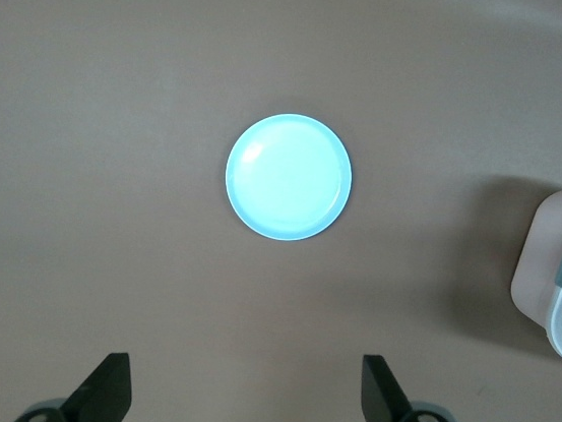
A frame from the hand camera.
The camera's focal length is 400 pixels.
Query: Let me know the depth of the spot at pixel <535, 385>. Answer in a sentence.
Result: The depth at the spot at pixel <535, 385> is 620 millimetres.
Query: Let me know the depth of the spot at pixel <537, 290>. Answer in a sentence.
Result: The depth at the spot at pixel <537, 290> is 530 millimetres.
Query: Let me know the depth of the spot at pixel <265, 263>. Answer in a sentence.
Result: The depth at the spot at pixel <265, 263> is 615 millimetres.
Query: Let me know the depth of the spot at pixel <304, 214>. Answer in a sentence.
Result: The depth at the spot at pixel <304, 214> is 601 millimetres.
